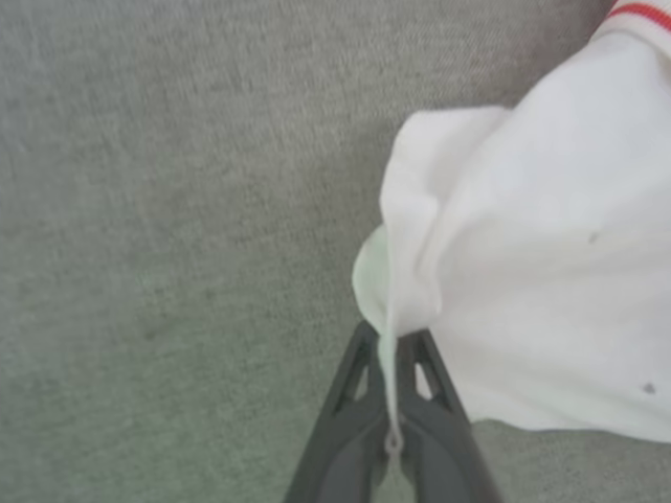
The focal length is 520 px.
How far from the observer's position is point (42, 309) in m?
0.130

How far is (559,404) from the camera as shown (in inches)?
4.80

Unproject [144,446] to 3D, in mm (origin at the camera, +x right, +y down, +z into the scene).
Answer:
(-45, 46, 129)

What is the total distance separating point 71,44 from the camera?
0.134 m

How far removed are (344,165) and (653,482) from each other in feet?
0.380

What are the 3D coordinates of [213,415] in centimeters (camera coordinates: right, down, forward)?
(-2.9, 3.9, 12.9)

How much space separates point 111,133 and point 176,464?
3.21 inches

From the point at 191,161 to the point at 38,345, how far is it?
0.056m

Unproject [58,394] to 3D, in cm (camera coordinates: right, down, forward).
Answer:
(-6.5, 3.4, 12.9)

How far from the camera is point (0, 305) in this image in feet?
0.427

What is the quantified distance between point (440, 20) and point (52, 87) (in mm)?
97

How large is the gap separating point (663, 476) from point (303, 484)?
113 mm

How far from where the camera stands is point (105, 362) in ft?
0.424

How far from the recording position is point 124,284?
0.129 metres

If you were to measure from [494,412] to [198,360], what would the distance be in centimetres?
7.2

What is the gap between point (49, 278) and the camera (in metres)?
0.130

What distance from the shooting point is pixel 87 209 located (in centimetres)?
13.0

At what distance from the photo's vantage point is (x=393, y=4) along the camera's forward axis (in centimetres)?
13.1
